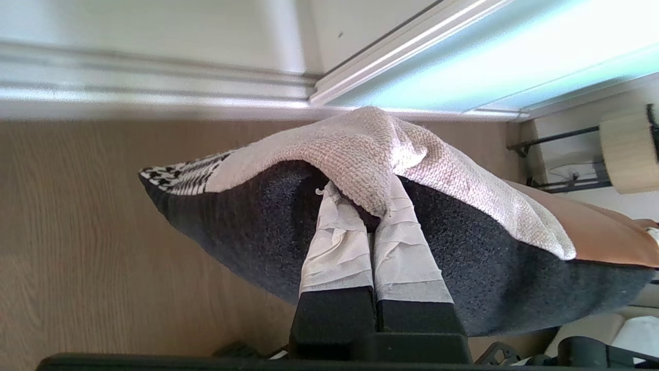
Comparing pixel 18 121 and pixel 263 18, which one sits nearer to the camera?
pixel 18 121

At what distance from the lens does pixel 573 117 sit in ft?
5.016

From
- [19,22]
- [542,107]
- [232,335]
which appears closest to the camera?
[19,22]

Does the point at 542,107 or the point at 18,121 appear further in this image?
the point at 542,107

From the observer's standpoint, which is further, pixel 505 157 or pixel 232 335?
pixel 505 157

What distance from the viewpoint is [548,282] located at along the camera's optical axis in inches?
7.71

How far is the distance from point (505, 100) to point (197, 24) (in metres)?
1.217

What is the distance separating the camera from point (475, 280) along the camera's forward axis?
18.5cm

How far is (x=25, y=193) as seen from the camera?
564 millimetres

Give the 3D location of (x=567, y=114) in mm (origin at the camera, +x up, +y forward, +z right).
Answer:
(351, 1544, 1106)

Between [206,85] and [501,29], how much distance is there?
1.986 feet

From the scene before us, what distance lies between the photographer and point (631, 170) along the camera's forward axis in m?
1.302

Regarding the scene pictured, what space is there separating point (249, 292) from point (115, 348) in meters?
0.277

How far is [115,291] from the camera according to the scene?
0.618 m

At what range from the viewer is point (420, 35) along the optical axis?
64.3cm

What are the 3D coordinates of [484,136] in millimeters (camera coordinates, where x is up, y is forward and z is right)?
(241, 1510, 700)

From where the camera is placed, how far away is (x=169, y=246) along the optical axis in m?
0.695

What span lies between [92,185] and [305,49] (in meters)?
0.599

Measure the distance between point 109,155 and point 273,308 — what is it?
49.4cm

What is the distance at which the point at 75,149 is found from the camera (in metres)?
0.620

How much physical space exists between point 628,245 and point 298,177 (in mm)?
258

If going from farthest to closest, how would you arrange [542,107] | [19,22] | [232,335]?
[542,107] > [232,335] > [19,22]

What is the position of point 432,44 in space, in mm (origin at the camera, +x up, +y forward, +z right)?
(273, 626, 193)
